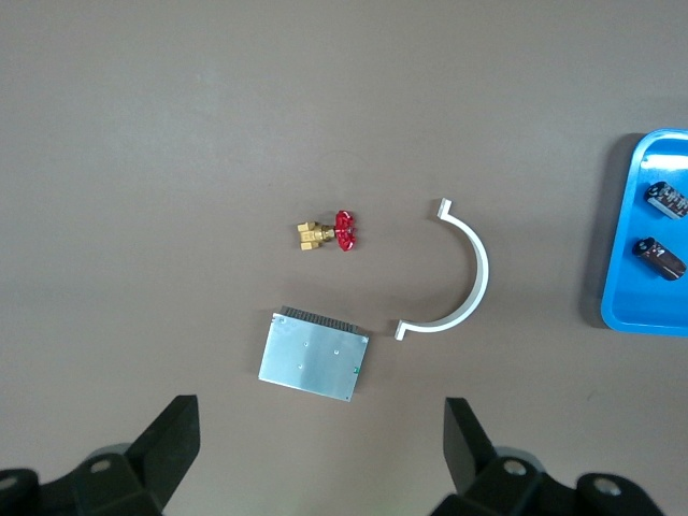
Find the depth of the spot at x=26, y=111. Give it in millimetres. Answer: 532
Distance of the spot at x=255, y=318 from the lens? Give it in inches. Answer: 23.0
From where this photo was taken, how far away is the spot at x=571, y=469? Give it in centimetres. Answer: 62.7
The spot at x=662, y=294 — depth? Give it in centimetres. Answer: 57.3
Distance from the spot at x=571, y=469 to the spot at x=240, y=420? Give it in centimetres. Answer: 50.5
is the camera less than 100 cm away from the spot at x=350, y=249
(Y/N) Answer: Y
